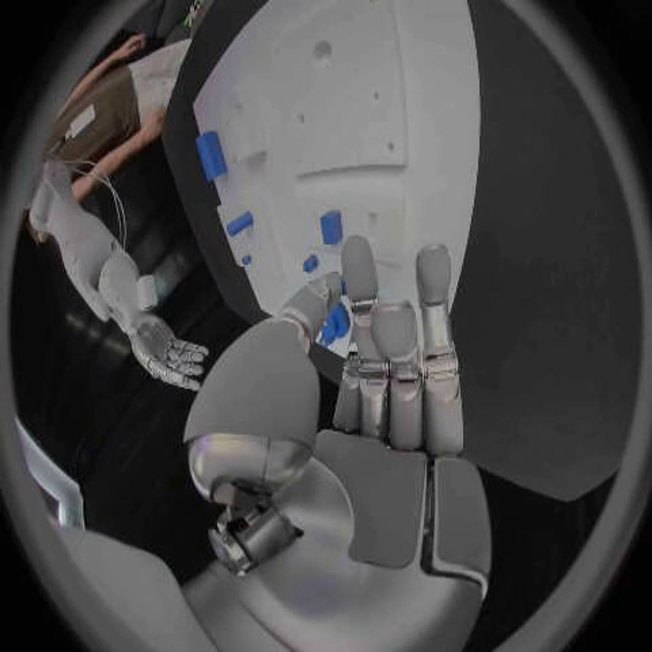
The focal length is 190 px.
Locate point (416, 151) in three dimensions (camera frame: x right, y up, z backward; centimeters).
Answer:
(6.0, 9.7, -9.7)

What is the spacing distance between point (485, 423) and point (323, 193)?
303 mm

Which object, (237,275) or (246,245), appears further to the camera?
(237,275)

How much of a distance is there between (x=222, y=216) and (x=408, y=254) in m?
0.32

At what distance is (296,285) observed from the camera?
0.28 m

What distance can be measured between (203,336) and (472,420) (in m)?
1.30

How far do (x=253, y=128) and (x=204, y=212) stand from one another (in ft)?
1.07

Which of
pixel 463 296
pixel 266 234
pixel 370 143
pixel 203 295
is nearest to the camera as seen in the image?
pixel 370 143

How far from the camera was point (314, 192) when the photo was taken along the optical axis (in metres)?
0.16

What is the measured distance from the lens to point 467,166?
3.23 inches

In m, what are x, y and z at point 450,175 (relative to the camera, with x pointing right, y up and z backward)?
(0.081, 0.081, -0.093)

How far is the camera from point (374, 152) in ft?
0.35

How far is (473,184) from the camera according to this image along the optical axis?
8.6 cm

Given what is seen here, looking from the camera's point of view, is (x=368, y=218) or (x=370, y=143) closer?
(x=370, y=143)

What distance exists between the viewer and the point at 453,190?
0.10m

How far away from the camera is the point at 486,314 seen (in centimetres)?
12.7

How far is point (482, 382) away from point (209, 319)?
1.37 metres

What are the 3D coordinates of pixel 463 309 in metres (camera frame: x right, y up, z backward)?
(0.122, 0.013, -0.142)

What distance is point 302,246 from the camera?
0.719ft

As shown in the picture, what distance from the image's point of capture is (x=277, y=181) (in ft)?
0.60

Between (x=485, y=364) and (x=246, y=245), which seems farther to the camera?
(x=246, y=245)

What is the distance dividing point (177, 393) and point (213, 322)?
0.44m

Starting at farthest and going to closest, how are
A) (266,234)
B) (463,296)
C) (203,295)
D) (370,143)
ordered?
(203,295)
(266,234)
(463,296)
(370,143)
